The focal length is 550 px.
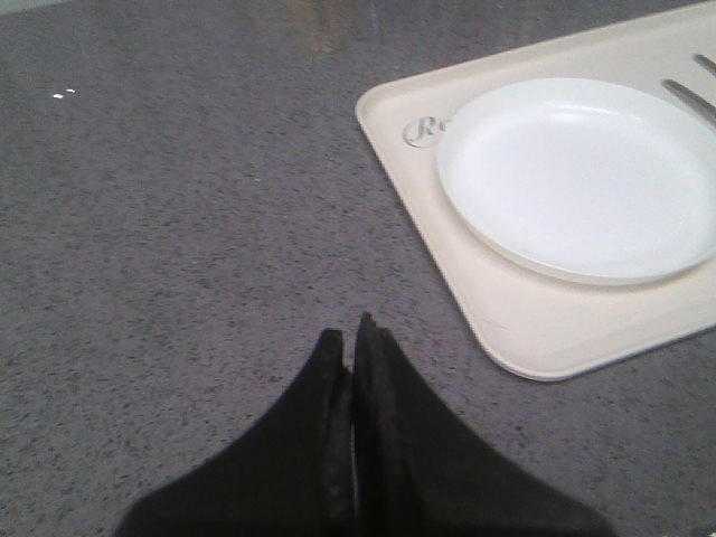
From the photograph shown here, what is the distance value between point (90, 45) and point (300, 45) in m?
0.21

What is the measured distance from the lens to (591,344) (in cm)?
29.4

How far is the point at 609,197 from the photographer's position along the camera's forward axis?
35.7 cm

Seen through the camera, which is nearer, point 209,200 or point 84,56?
point 209,200

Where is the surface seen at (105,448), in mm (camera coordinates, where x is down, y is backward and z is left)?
(103, -278, 127)

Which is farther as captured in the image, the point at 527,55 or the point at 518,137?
the point at 527,55

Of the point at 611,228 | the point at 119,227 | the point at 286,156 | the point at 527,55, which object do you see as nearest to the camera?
the point at 611,228

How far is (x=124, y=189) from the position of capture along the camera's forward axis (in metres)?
0.40

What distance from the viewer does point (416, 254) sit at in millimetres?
343

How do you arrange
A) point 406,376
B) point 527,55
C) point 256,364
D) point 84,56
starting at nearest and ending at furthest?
point 406,376 → point 256,364 → point 527,55 → point 84,56

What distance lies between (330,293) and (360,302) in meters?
0.02

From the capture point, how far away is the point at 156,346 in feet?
1.03

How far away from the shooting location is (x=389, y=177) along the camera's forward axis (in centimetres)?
37.3

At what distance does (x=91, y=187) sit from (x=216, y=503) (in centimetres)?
39.8

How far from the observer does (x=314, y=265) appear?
1.126 ft

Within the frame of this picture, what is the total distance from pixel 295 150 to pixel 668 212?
0.841ft

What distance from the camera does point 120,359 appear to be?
0.31 metres

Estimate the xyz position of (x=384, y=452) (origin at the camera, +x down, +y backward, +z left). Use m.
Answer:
(0.030, -0.078, -0.004)

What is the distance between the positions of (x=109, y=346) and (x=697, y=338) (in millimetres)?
323

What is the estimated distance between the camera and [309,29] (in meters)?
0.53

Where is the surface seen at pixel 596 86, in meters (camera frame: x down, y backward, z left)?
(-0.116, -0.408, -0.176)

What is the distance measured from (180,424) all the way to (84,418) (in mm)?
53

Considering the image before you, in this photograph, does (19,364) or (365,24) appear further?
(365,24)
